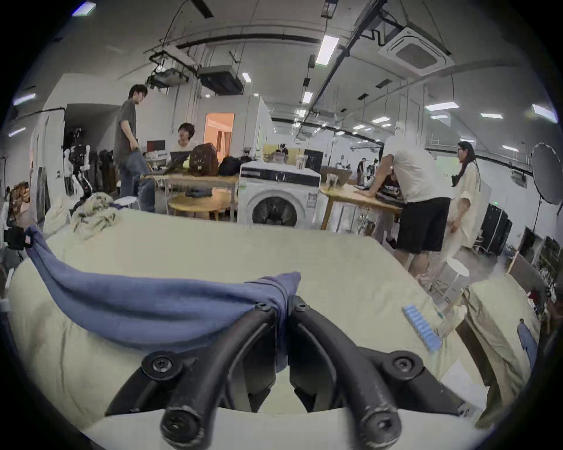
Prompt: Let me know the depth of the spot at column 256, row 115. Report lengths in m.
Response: 5.008 m.

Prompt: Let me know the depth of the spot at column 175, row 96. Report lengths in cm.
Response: 382.6 cm.

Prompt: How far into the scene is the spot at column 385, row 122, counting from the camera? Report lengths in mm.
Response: 5544 mm.

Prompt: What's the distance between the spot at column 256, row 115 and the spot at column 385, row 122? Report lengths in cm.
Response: 554.5 cm.

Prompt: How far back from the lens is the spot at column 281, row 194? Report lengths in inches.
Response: 46.8 in.

